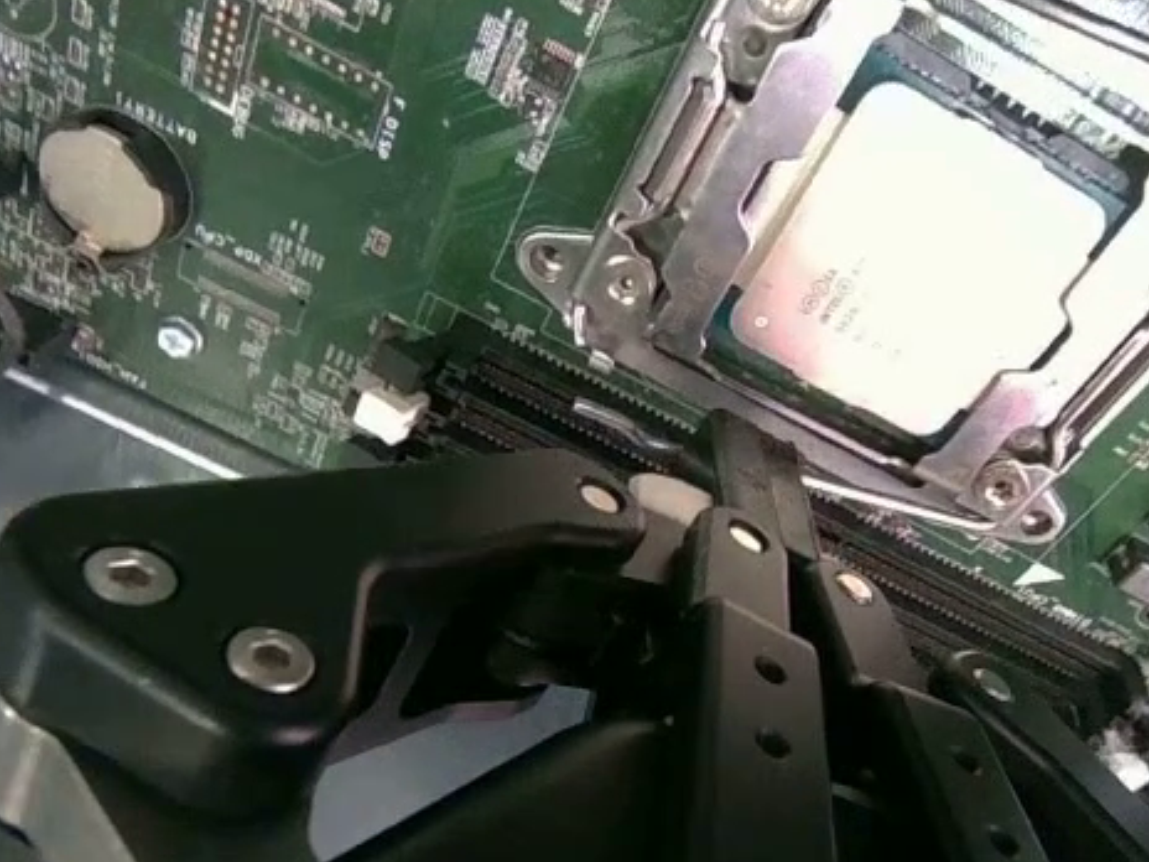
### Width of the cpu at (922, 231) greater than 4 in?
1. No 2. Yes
1

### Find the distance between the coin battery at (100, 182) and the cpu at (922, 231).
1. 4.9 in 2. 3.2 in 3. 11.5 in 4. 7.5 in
1

